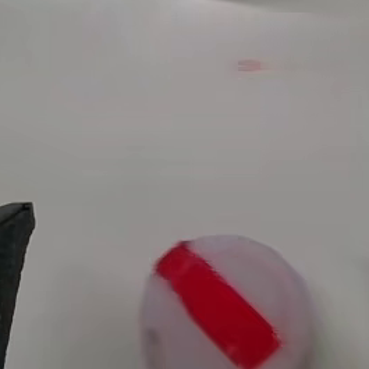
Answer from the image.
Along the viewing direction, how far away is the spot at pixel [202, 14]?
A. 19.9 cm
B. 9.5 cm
A
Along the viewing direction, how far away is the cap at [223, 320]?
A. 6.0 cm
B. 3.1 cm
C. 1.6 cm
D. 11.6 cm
D
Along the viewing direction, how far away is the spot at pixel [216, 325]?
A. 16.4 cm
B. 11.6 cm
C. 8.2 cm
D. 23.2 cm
B
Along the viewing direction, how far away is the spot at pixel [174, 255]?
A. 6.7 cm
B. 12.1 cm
B
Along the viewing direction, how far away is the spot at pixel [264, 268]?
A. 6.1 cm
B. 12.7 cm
B
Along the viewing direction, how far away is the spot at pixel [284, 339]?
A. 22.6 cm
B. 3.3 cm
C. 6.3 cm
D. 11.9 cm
D
